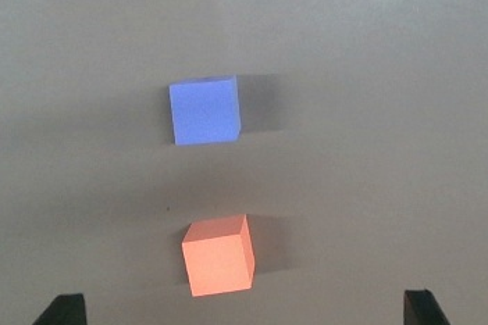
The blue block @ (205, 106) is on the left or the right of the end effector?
left
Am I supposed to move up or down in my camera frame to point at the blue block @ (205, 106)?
up
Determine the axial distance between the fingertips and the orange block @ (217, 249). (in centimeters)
36.9 centimetres
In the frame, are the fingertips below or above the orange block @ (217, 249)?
below
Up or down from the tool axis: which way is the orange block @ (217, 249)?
down
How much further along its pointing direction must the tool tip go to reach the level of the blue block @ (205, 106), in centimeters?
36.4 centimetres
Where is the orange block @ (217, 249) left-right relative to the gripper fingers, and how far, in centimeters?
5.0 centimetres to the left
